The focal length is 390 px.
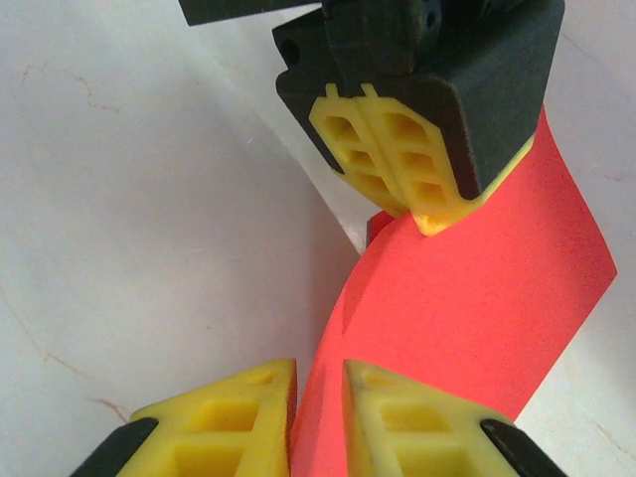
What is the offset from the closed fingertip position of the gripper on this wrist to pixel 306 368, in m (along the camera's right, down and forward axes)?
(-0.005, 0.012, 0.043)

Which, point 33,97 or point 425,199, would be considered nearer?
point 425,199

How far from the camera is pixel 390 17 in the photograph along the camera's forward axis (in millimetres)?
66

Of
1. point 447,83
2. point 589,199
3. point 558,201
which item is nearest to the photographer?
point 447,83

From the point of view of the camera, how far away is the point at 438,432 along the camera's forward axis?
68mm

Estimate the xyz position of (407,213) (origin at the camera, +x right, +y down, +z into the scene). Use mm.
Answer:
(29, -8, 125)

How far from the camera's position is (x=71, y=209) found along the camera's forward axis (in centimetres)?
13.3

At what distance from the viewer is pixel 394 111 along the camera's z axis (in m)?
0.082

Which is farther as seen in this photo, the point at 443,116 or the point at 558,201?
the point at 558,201

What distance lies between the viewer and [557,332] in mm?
173

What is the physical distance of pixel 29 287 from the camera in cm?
12.1

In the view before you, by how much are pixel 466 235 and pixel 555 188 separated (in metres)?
0.070

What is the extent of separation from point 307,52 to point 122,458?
0.085 metres

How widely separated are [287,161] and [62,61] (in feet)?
0.320

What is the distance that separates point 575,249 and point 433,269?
92 millimetres

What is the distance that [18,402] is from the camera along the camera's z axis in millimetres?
109

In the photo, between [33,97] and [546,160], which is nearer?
[33,97]

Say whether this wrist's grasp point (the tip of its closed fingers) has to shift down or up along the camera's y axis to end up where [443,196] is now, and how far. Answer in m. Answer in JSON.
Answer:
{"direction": "up", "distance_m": 0.045}

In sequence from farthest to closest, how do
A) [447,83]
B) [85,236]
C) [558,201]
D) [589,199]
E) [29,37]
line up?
[589,199] > [558,201] > [29,37] > [85,236] > [447,83]

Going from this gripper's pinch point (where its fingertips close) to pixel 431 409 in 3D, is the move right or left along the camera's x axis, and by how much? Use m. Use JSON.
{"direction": "right", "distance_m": 0.020}

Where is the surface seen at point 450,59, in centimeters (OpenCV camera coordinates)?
(2.5, -3.4, 7.3)

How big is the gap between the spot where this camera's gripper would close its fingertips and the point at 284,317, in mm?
49

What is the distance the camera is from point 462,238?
16.3 cm

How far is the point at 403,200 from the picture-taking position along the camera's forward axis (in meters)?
0.115

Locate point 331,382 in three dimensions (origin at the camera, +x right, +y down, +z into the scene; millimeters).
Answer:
(5, 45, 123)

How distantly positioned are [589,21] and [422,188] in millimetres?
315

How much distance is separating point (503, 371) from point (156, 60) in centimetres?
19.5
